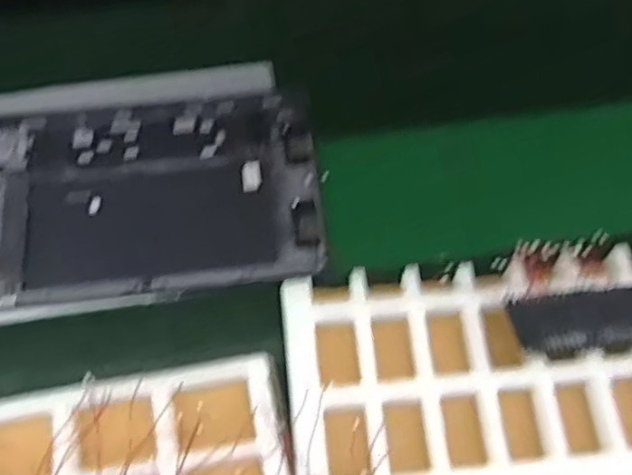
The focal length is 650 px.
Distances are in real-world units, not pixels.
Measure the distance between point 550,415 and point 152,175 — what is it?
32.9 cm

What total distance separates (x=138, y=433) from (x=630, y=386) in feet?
0.983

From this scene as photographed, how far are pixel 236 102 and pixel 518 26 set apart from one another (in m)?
0.297

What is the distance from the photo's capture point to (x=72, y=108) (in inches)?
21.09

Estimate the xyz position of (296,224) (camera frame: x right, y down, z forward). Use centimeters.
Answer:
(-1.4, -0.8, 47.9)

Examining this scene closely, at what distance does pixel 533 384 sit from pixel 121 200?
0.317 metres

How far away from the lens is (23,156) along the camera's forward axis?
1.679 ft

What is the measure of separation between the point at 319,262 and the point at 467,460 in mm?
166

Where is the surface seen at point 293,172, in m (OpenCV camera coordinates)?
(-0.016, -0.047, 0.500)

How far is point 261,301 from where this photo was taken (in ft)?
1.465

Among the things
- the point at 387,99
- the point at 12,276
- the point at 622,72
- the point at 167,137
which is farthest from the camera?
the point at 387,99

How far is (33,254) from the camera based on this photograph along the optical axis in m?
0.472

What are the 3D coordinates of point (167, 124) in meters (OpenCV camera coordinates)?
(-0.116, -0.086, 0.529)

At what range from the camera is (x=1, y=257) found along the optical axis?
1.533 feet

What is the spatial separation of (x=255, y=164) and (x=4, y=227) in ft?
0.612

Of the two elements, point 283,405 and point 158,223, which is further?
point 158,223

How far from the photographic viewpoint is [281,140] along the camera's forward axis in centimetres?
51.4

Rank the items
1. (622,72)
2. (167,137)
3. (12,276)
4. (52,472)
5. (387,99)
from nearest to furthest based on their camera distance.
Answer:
(52,472), (12,276), (167,137), (622,72), (387,99)

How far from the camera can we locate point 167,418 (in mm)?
373

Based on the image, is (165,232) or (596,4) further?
(596,4)

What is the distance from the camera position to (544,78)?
0.648m

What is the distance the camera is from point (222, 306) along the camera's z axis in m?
0.447
